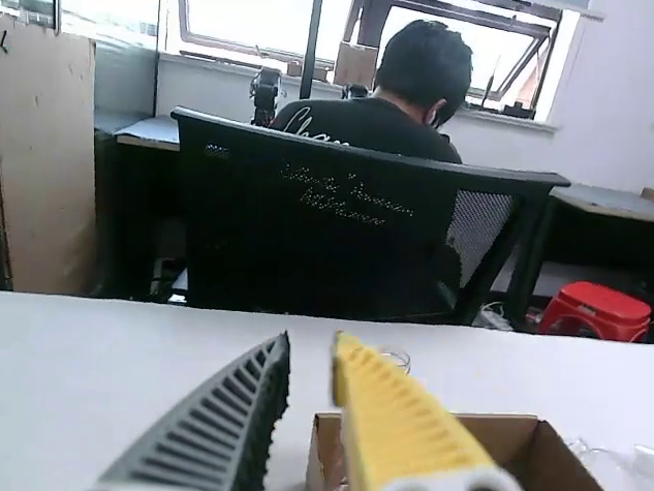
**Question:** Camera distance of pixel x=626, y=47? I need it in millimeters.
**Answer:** That's 2068 mm.

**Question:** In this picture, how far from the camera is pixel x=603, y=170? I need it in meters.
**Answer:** Maybe 2.248 m.

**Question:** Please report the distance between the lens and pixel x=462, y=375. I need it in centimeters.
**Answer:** About 44.4 cm.

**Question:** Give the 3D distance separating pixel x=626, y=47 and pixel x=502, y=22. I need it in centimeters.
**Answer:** 57.3 cm

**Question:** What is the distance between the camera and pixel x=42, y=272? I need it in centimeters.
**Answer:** Close to 108.5 cm.

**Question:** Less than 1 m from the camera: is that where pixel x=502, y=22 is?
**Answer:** No

